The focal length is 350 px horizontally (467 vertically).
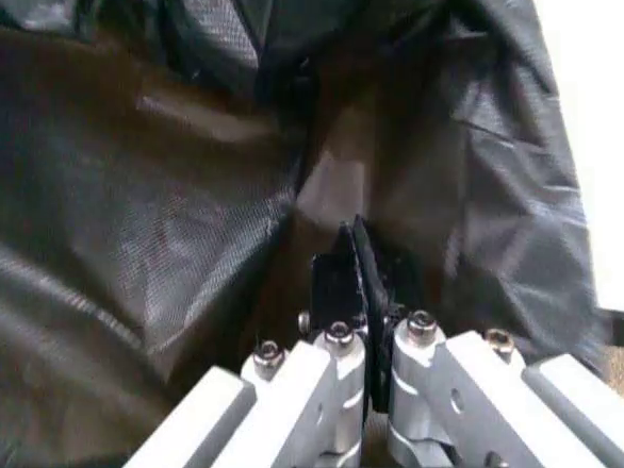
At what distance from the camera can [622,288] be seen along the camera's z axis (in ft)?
1.430

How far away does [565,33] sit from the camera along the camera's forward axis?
32.1 centimetres

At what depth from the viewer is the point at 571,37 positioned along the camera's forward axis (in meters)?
0.322

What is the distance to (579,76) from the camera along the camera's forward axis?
0.334 m
